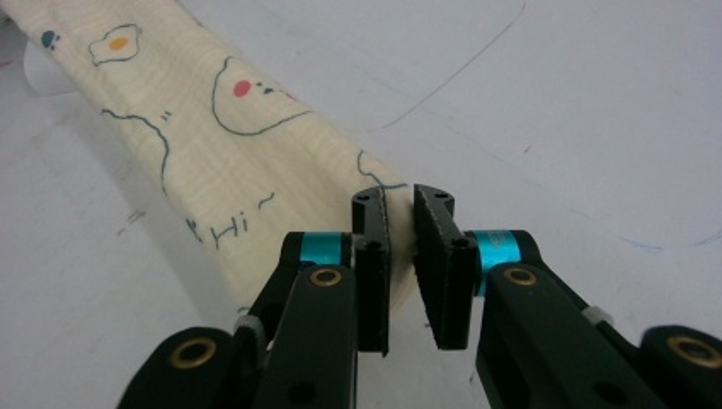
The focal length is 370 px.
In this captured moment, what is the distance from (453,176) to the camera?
16.4 centimetres

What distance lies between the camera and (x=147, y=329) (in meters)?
0.150

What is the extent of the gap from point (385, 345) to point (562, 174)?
12.0cm

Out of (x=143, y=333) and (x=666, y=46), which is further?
(x=666, y=46)

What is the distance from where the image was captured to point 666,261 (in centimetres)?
13.5

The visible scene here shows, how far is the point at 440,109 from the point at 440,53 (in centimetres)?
4.0

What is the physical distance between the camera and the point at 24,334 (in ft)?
0.515

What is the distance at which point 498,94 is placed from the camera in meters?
0.182

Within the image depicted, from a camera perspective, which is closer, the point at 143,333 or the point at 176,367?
the point at 176,367

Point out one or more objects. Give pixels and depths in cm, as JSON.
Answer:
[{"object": "cloth", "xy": [212, 128], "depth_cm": 16.1}]

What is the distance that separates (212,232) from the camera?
135 millimetres

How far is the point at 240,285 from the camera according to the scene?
136 mm

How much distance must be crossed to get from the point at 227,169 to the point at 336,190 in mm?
52

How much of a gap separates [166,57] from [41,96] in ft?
0.374

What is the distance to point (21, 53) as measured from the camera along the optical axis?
0.258 m

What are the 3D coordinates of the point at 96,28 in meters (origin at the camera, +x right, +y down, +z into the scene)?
(-0.141, -0.094, 0.196)

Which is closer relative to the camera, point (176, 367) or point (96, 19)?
point (176, 367)

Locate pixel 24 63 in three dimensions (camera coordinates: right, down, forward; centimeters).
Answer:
(-21.8, -9.1, 23.9)
